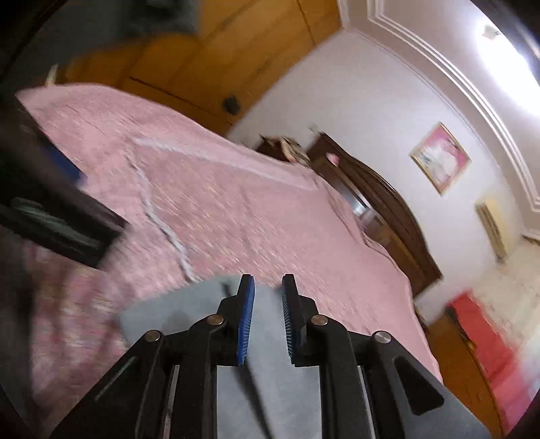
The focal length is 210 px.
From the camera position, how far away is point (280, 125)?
2.209 metres

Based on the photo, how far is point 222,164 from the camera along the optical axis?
0.479 m

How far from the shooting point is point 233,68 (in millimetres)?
1517

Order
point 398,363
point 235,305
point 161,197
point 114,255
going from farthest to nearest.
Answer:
1. point 161,197
2. point 114,255
3. point 235,305
4. point 398,363

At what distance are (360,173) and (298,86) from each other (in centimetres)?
130.9

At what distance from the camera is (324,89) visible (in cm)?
197.3

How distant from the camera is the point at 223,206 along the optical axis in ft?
1.076

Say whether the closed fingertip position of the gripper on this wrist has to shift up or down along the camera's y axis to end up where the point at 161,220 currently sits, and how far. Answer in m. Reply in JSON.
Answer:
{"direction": "up", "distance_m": 0.043}

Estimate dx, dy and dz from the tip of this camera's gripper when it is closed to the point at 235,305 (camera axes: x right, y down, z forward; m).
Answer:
(-0.017, 0.000, -0.039)

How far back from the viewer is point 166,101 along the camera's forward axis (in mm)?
1377

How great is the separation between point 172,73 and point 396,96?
2.317 metres

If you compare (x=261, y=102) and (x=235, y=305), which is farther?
(x=261, y=102)

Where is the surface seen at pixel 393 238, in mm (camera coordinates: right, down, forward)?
(1249, 119, 1813)

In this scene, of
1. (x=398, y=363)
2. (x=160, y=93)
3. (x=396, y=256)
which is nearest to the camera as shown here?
(x=398, y=363)

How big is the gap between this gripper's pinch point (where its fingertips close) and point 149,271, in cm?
10.4

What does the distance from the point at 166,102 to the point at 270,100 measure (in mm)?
1317

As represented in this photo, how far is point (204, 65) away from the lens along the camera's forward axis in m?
1.290

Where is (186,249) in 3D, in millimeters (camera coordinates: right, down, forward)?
(-88, 23, 201)

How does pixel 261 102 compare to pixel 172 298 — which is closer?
pixel 172 298

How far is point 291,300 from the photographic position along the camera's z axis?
0.313 ft

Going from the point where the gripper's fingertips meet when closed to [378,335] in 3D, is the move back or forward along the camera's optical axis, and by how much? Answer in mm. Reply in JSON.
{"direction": "back", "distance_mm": 65}

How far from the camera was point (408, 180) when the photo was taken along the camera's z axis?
175.4cm

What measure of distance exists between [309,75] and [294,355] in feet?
9.095

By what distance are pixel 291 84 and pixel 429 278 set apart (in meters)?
2.760

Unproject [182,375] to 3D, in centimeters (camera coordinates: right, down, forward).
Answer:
(-2.7, 4.7, 4.7)

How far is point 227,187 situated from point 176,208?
0.179m
